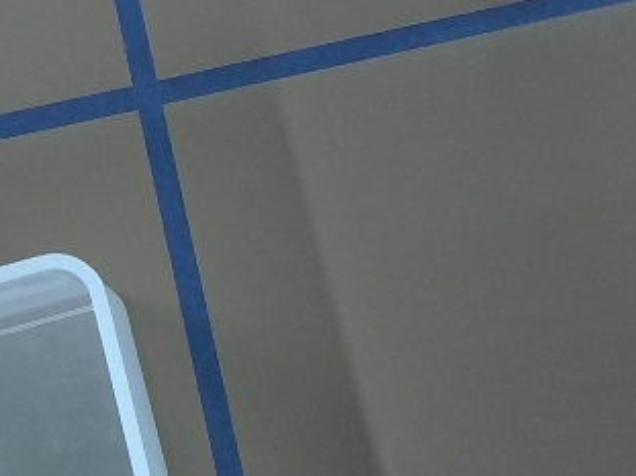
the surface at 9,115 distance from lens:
37.0 centimeters
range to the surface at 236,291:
37.5 centimeters
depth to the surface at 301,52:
37.9 centimeters
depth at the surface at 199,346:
37.3 centimeters
